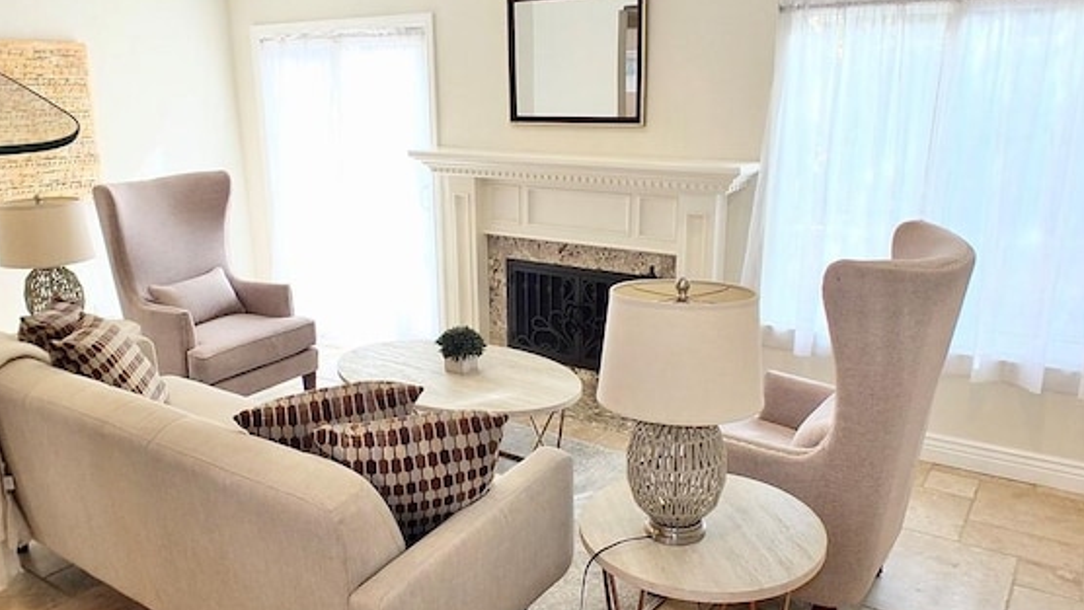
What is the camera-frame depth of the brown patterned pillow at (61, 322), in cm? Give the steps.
Opposite edges: (20, 341), (75, 303)
True span across the view: about 22.6 cm
Span in the image = sqrt((75 - 20)^2 + (341 - 303)^2) = 67 px
Focal length: about 870 px
Depth = focal length * true span / span in the image = 870 * 22.6 / 67 = 293.5 cm
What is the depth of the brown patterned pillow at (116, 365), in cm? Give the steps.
Opposite edges: (50, 352), (167, 391)
True span across the view: about 39.7 cm
Span in the image = sqrt((167 - 50)^2 + (391 - 352)^2) = 123 px
Depth = focal length * true span / span in the image = 870 * 39.7 / 123 = 280.8 cm
